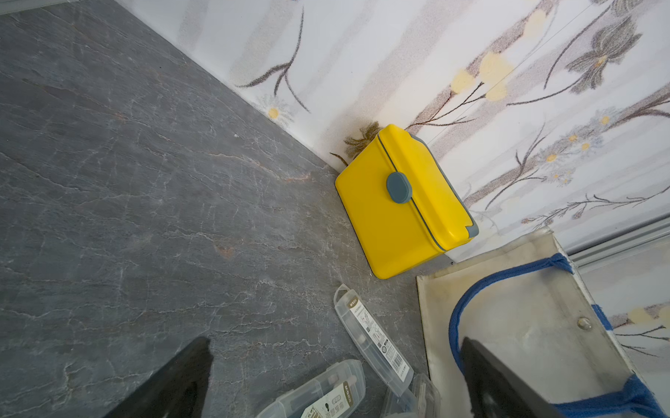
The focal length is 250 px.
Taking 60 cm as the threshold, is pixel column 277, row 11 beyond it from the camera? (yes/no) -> No.
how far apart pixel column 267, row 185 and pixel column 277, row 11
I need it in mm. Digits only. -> 254
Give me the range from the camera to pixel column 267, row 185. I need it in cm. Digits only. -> 36.3
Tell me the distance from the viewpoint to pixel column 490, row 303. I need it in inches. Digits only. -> 14.2
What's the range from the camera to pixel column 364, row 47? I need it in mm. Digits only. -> 412
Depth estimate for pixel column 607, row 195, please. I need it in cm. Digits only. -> 58.7
